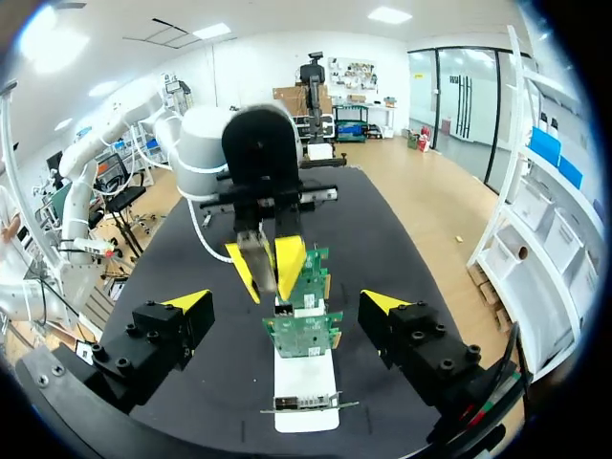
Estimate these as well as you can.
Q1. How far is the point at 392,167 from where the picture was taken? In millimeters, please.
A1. 2485 millimeters.

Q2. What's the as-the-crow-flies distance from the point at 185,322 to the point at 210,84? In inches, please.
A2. 160.3 inches.

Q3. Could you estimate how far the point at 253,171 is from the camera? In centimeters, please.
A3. 19.0 centimeters.

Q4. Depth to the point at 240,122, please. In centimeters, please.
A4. 15.4 centimeters.

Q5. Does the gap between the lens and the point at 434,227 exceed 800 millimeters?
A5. Yes.

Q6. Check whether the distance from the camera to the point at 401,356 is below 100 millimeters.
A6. Yes.

